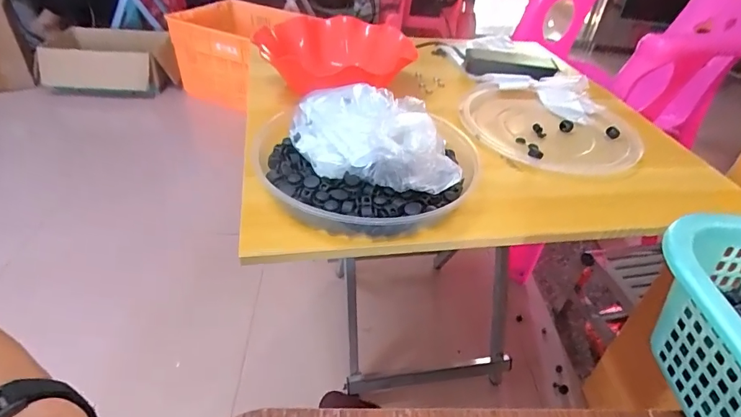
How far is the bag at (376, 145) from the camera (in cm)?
44.6
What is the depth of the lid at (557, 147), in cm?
59.5
